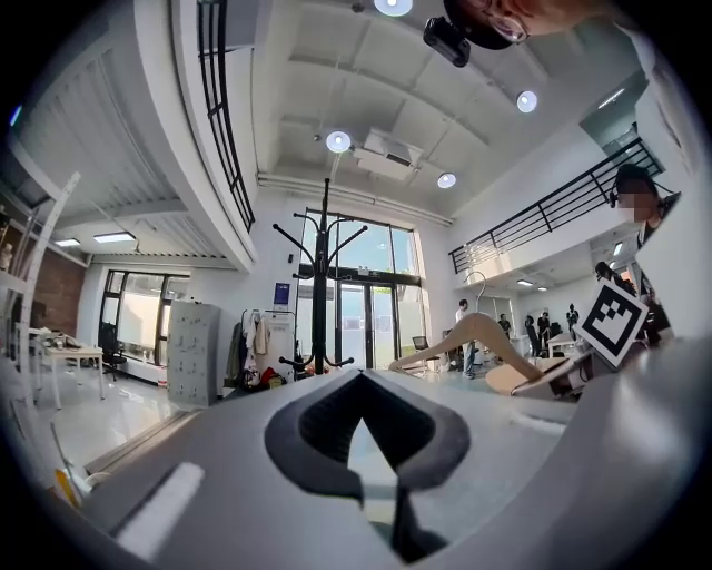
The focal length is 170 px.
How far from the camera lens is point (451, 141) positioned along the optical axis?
10.305ft

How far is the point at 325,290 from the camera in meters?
0.60

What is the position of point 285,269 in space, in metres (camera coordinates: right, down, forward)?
(-1.465, -0.300, 3.227)

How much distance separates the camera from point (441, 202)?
509.7 cm

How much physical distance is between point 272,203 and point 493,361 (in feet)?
25.26

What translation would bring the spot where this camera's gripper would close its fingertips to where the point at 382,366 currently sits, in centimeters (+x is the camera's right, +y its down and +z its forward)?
(56.3, 188.4, 359.7)

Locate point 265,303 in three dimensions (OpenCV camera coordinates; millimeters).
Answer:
(-1729, 348, 2898)

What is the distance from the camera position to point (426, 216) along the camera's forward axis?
462.9cm

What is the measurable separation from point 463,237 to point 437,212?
1241 millimetres

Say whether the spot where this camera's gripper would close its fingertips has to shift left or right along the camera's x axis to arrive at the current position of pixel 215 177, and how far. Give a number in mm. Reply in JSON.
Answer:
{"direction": "left", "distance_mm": 1410}

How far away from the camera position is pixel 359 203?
4.17 meters

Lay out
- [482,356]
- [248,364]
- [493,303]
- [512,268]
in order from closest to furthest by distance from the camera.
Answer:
[248,364]
[512,268]
[482,356]
[493,303]

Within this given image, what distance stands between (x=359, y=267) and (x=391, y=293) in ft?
3.44

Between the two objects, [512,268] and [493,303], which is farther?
[493,303]

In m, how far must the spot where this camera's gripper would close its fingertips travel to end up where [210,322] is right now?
3.23

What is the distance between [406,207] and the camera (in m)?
4.36

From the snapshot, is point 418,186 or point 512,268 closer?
point 512,268

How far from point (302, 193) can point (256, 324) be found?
123.68 inches

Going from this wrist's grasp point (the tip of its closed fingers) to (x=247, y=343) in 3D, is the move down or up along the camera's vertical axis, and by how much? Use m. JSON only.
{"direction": "down", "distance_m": 0.888}

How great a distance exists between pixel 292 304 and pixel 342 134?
3448 millimetres

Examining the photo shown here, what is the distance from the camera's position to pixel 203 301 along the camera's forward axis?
245.1 cm

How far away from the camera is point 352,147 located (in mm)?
3035

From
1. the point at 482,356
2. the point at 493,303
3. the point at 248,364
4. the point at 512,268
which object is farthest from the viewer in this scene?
the point at 493,303

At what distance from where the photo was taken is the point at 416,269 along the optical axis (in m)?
4.64

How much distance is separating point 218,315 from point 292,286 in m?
1.47

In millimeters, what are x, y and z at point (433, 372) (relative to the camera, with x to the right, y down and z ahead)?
(1870, 2178, 3690)

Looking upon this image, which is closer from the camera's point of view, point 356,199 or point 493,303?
point 356,199
